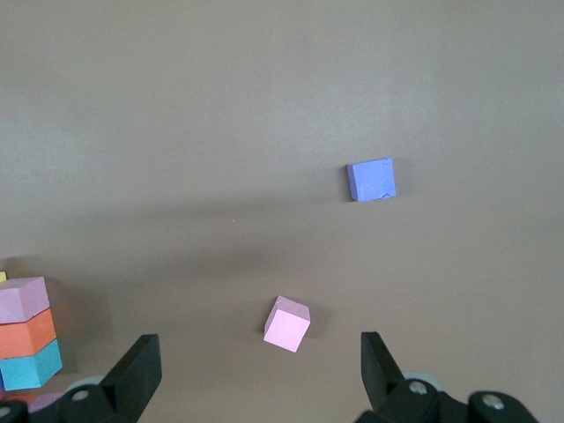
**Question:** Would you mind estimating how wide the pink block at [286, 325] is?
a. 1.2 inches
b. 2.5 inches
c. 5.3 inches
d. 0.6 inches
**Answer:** b

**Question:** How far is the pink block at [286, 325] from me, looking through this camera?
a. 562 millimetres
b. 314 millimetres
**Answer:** a

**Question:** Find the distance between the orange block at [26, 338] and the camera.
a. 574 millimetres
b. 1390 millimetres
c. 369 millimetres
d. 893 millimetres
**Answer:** a

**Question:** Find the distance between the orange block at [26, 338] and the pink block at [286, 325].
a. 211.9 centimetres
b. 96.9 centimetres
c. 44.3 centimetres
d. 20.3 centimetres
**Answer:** c

